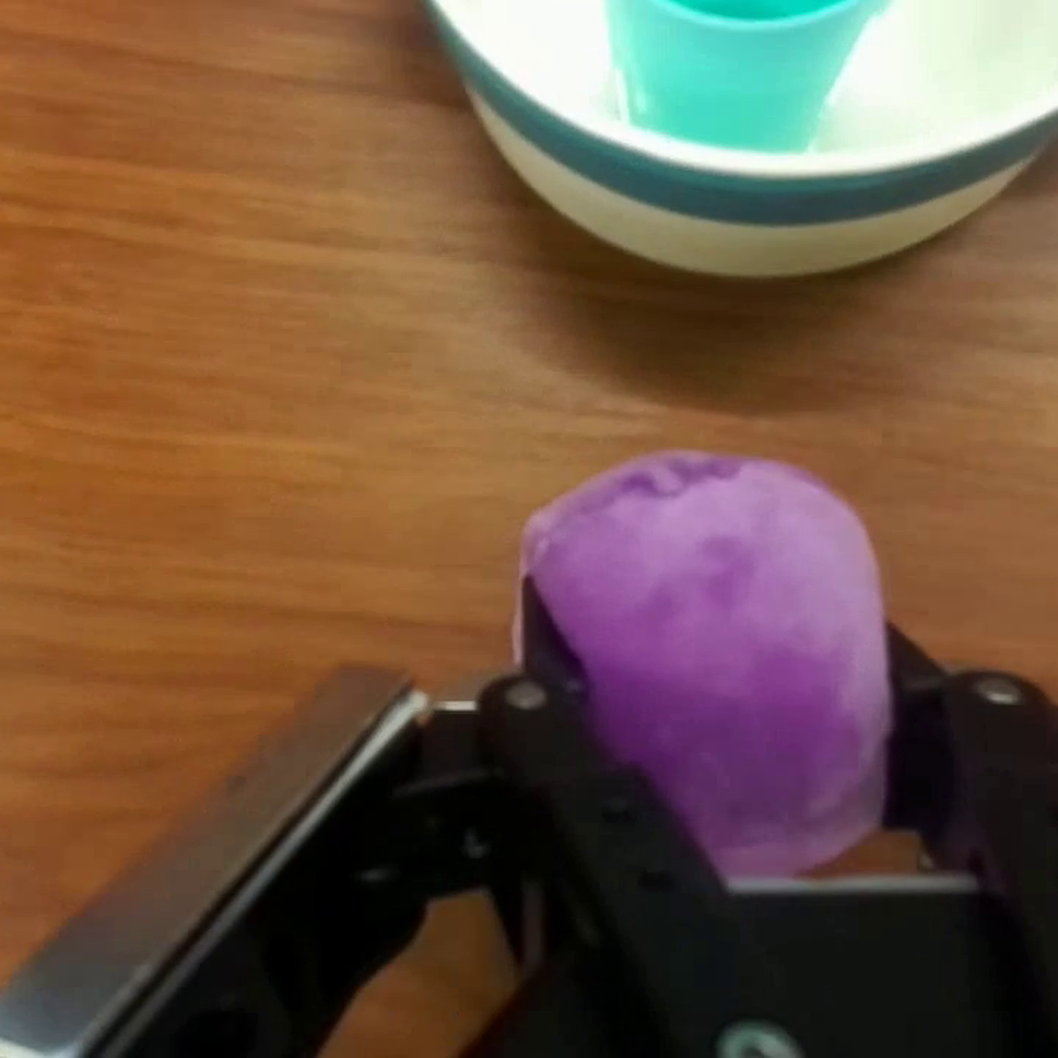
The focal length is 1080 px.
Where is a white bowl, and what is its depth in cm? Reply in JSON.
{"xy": [972, 75], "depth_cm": 20.7}
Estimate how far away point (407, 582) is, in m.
0.215
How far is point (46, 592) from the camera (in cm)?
22.5
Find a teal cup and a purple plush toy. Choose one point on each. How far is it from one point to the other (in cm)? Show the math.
Teal cup: at (731, 63), depth ≈ 15.5 cm
Purple plush toy: at (731, 659), depth ≈ 14.0 cm
Difference in the image plane ≈ 8.4 cm
Depth difference = 15.5 - 14.0 = 1.5 cm
Total distance = √(difference in the image plane² + depth difference²) = √(8.4² + 1.5²) = 8.5 cm
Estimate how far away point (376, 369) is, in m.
0.220
